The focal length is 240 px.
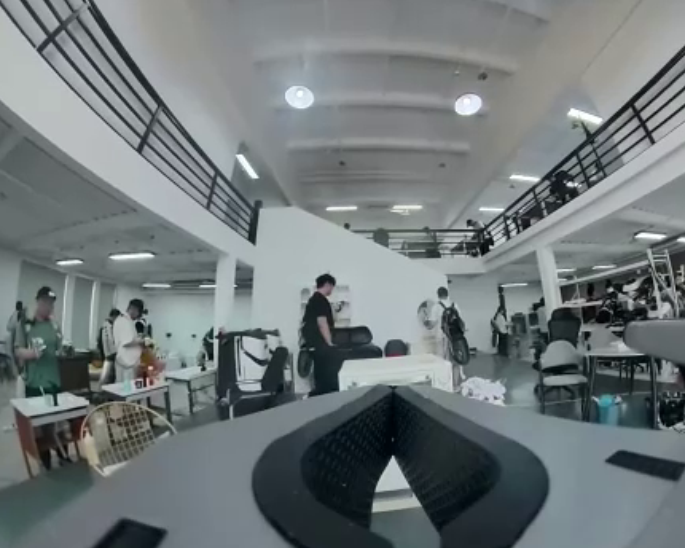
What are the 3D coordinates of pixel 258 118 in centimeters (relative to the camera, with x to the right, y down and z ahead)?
(-207.9, -357.1, 502.8)

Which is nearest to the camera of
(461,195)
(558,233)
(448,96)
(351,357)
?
(351,357)

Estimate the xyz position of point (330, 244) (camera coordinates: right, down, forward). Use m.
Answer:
(-0.257, -0.611, 5.018)

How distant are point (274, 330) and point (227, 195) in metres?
2.696

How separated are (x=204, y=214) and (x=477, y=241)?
677.0cm

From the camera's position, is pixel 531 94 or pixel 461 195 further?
pixel 461 195

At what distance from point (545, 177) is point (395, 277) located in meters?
3.864

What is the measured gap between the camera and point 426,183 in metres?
7.812

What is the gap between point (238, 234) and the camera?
4546 mm

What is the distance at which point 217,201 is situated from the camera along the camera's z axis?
4324mm

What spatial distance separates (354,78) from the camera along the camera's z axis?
15.010 ft

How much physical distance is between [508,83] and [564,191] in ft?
9.649

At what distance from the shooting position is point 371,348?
180.1cm

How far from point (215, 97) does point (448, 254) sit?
22.022ft

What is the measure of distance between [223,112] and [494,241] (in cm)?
732.6

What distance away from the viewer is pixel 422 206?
29.643 feet

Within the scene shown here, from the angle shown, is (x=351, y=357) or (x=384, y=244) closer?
(x=351, y=357)

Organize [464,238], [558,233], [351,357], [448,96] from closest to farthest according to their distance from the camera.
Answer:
[351,357] < [558,233] < [448,96] < [464,238]

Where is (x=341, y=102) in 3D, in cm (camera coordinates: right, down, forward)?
(-16.7, -417.8, 515.9)

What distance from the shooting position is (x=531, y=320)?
20.132ft

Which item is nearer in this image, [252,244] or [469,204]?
[252,244]

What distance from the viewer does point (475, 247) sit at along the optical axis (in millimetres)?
6414

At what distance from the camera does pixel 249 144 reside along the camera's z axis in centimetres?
505.5
